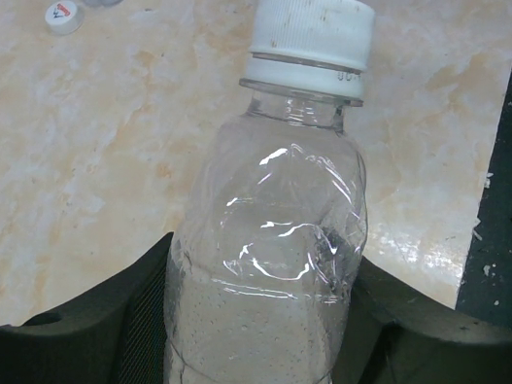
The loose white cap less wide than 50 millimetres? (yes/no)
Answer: yes
